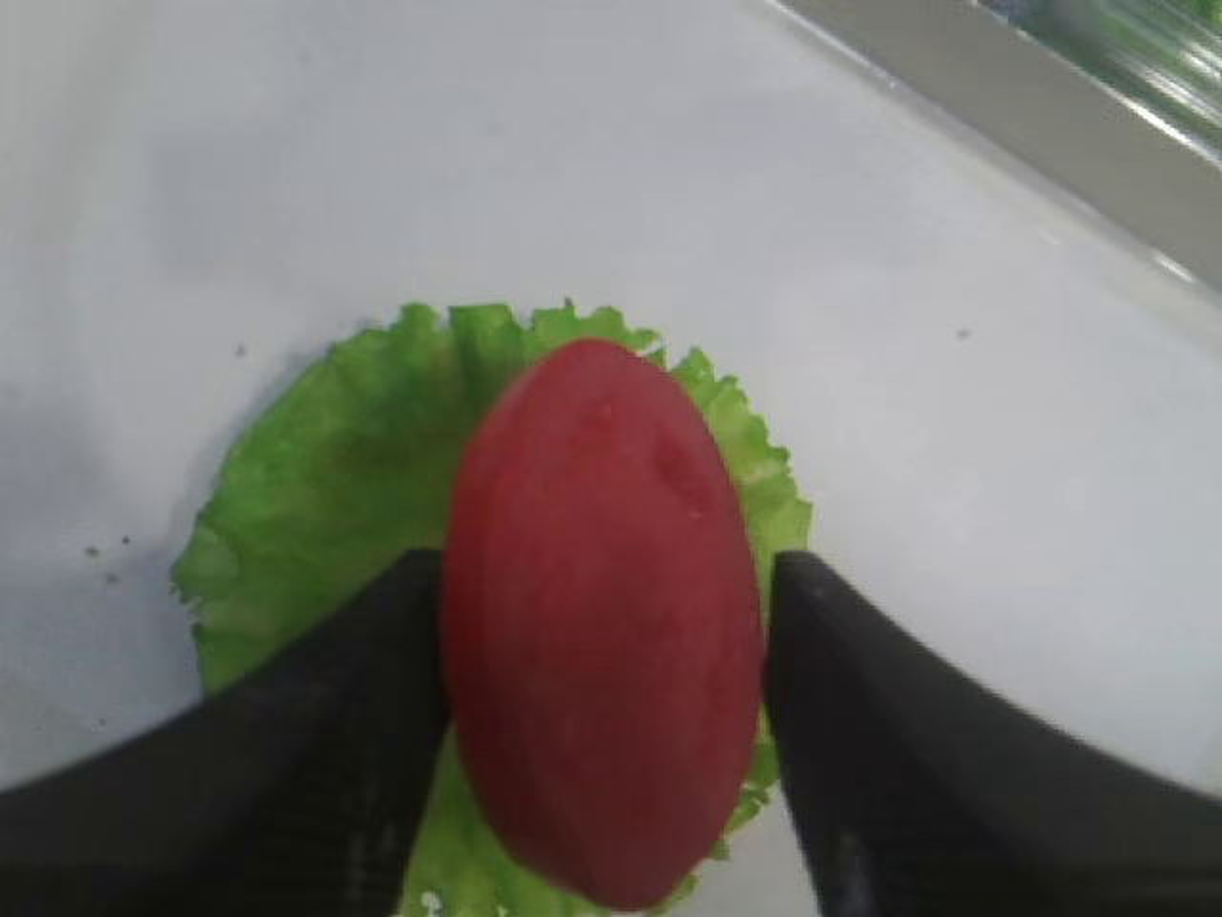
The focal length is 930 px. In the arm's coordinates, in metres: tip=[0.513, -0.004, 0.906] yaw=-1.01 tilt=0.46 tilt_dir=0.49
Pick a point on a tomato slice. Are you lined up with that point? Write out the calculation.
Tomato slice: at (602, 612)
Spot straight below the gripper: (613, 621)
Gap right in the image ≈ -0.001 m
Gap up in the image ≈ 0.002 m
Image right, in the arm's axes = (cos(yaw), sin(yaw)) = (cos(-1.01), sin(-1.01)) = (0.532, -0.847)
Image up, in the arm's axes = (-sin(yaw), cos(yaw)) = (0.847, 0.532)
Move = gap right * image right + gap up * image up = -0.001 * (0.532, -0.847) + 0.002 * (0.847, 0.532) = (0.001, 0.002) m
New position = tip + move = (0.513, -0.004) + (0.001, 0.002) = (0.514, -0.002) m
Distance to move = sqrt(0.001^2 + 0.002^2) = 0.002 m
Lined up (within 0.02 m)? 0.002 < 0.02, so yes
